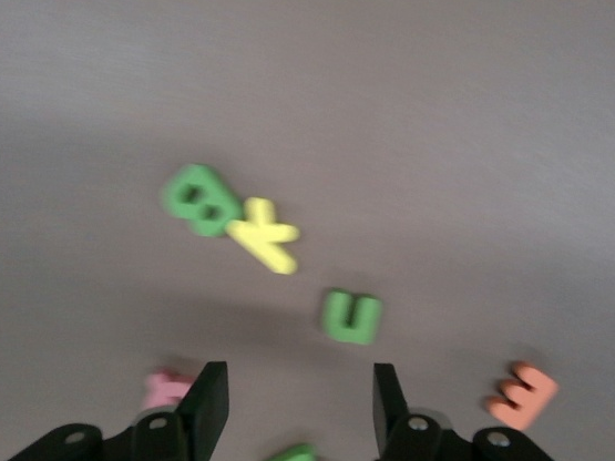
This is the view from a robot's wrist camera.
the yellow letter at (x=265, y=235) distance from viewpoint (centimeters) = 19.8
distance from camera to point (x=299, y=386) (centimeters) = 21.8
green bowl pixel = not in this picture
